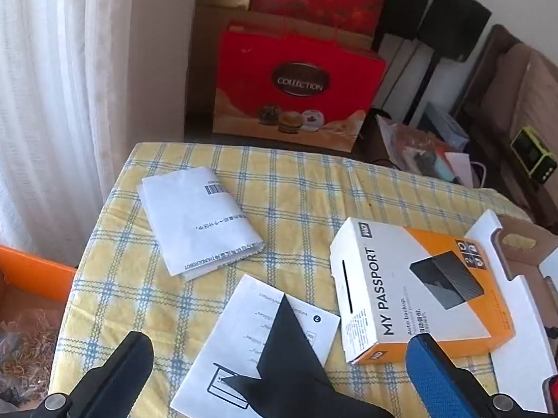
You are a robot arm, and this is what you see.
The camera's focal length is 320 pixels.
Edge to edge, the white instruction sheet at pixel (200, 228) spans 7.2cm.
